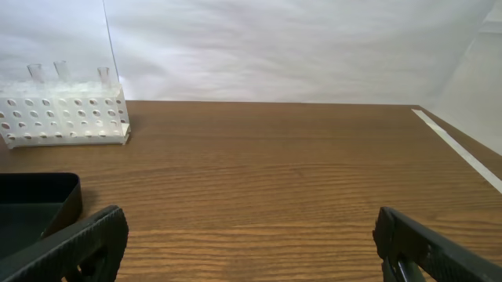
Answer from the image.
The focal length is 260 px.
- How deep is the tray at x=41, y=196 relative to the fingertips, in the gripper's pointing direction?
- 13.8 cm
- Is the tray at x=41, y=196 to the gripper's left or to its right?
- left
